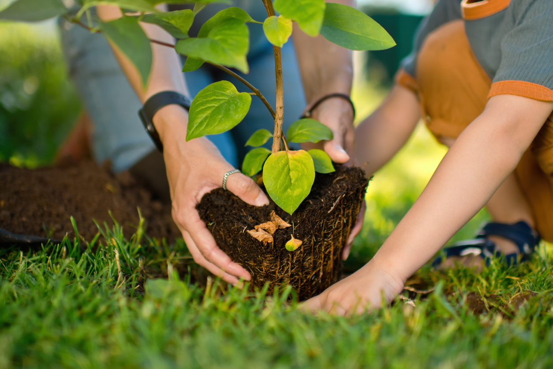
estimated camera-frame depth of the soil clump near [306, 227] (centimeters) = 39.5
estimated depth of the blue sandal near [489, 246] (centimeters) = 57.7
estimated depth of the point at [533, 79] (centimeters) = 40.4
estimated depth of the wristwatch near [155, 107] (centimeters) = 47.9
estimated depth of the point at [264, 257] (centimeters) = 39.7
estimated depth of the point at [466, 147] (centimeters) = 40.7
